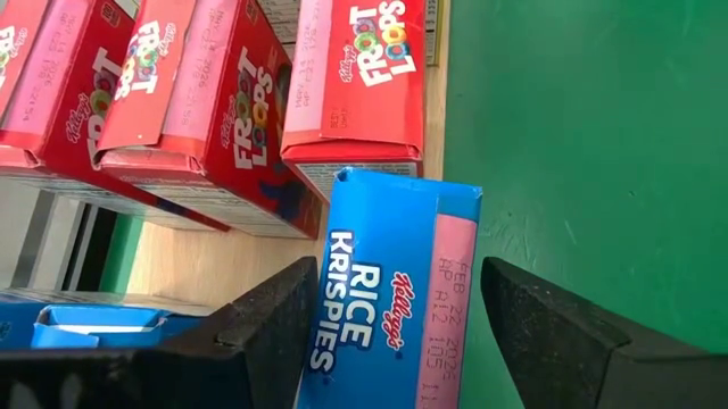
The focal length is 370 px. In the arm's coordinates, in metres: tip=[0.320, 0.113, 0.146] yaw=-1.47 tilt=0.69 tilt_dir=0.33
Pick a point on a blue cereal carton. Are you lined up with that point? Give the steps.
Blue cereal carton: pixel (388, 331)
Spot straight below the gripper: (401, 272)
Gap right in the picture ~ -0.001 m
Gap up in the picture ~ -0.017 m
Picture right, in the arm's axes = (cos(yaw), sin(yaw)) = (cos(-1.47), sin(-1.47)) = (0.101, -0.995)
Picture up, in the arm's axes = (-sin(yaw), cos(yaw)) = (0.995, 0.101)
Move = gap right * picture right + gap up * picture up = -0.001 * (0.101, -0.995) + (-0.017) * (0.995, 0.101) = (-0.017, -0.001) m
Target = tip + move = (0.320, 0.113) + (-0.017, -0.001) = (0.303, 0.112) m
Length of the move = sqrt((-0.017)**2 + (-0.001)**2) = 0.017 m
Lined up (within 0.02 m)? 0.017 < 0.02, so yes
